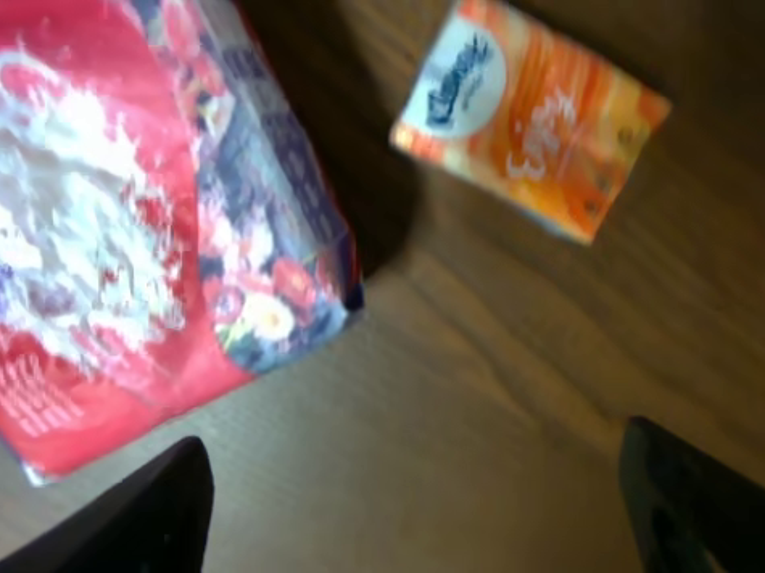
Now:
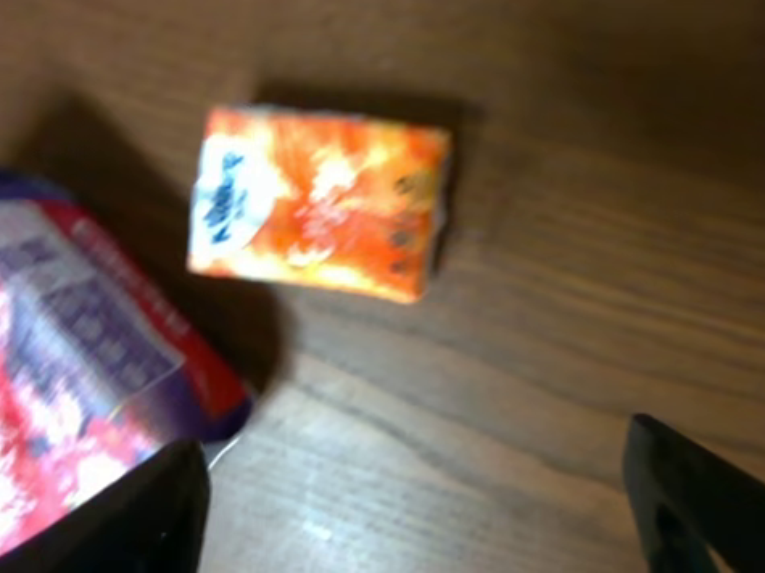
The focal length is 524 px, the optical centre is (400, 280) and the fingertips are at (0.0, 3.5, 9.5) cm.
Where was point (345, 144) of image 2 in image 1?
[586, 79]
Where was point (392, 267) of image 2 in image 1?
[586, 206]
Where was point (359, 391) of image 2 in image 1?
[468, 307]
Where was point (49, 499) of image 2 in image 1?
[203, 321]
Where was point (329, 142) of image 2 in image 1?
[572, 71]
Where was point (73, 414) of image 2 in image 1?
[263, 246]
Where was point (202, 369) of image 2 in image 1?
[354, 241]
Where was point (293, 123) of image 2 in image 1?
[546, 39]
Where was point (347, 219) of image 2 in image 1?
[561, 148]
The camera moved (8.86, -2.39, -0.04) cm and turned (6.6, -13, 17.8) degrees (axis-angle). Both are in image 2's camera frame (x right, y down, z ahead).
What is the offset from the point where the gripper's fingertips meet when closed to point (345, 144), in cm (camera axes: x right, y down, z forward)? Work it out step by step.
Same point in image 1: (586, 79)
Lens distortion: small
Corrected for the turn = (586, 79) rotated by (-6.6, 13, -17.8) degrees = (651, 61)
Disparity in x = 651 - 345 = 306 px
Pixels from centre = 651 - 400 = 251 px
Depth = (focal length * move right - pixels from centre * move ahead) / disparity = (524 * 8.86 - 251 * (-0.04)) / 306 = (4642.64 - (-10.04)) / 306 = 4652.68 / 306 = 15.2 cm
Right of the camera = (x - centre x) * depth / focal length = (345 - 400) * 15.2 / 524 = -1.6 cm
Down from the camera = (y - centre y) * depth / focal length = (144 - 280) * 15.2 / 524 = -3.9 cm
Offset = (right, down, depth) - fingertips = (-1.6, -3.9, 15.2) - (0.0, 3.5, 9.5) = (-1.6, -7.4, 5.7) cm
Would the fingertips close on that exact spot? no
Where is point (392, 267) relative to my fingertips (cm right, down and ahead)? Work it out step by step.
Same point in image 1: (586, 206)
Lens distortion: small
Corrected for the turn = (586, 206) rotated by (-6.6, 13, -17.8) degrees = (701, 184)
Disparity in x = 701 - 392 = 309 px
Pixels from centre = 701 - 400 = 301 px
Depth = (focal length * move right - pixels from centre * move ahead) / disparity = (524 * 8.86 - 301 * (-0.04)) / 309 = (4642.64 - (-12.04)) / 309 = 4654.68 / 309 = 15.1 cm
Right of the camera = (x - centre x) * depth / focal length = (392 - 400) * 15.1 / 524 = -0.2 cm
Down from the camera = (y - centre y) * depth / focal length = (267 - 280) * 15.1 / 524 = -0.4 cm
Offset = (right, down, depth) - fingertips = (-0.2, -0.4, 15.1) - (0.0, 3.5, 9.5) = (-0.2, -3.9, 5.6) cm
Would the fingertips close on that exact spot? no
